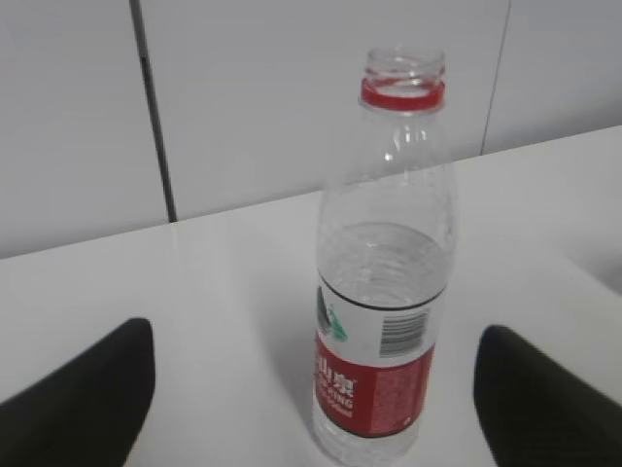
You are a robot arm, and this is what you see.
The in-plane displacement between the gripper axis and the bottle @ 387,211 amounts to 27 mm to the right and 8 mm up.
The camera's distance to the bottle @ 387,211 comes out to 187 mm.
